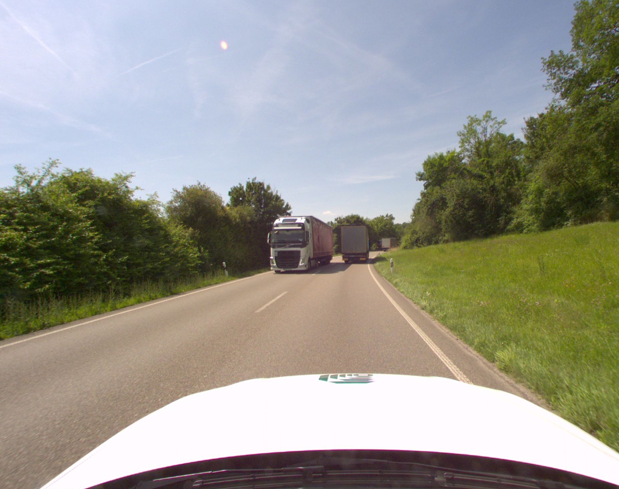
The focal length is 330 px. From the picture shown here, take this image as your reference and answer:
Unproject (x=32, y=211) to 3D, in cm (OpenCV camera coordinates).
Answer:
(-821, -96, 1085)

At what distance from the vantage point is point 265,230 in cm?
3455

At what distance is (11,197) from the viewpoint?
10.7 m

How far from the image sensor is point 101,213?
13977 mm

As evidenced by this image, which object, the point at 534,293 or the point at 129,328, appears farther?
the point at 534,293

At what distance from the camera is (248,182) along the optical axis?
34.5m

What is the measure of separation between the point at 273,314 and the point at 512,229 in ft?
101

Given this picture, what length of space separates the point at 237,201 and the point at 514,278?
26883 millimetres

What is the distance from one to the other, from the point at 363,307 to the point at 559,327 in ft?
15.0

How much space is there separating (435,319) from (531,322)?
5.93 ft

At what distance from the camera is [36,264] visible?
9750 mm

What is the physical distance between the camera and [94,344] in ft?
19.4

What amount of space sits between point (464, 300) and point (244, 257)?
19.6 metres

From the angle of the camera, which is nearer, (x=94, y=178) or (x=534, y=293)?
(x=534, y=293)

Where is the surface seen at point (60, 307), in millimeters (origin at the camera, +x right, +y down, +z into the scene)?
(-6030, 1520, 8764)

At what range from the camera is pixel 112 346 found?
19.3 feet

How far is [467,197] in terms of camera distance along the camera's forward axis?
33858 millimetres

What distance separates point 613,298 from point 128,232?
52.1 feet

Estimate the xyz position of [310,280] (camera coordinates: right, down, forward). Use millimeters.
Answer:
(143, 1799, 17011)

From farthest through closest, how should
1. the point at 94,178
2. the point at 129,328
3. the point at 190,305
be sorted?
the point at 94,178
the point at 190,305
the point at 129,328

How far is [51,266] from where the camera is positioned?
33.6 ft

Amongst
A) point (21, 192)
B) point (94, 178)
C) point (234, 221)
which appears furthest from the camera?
point (234, 221)

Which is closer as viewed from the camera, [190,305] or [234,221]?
[190,305]
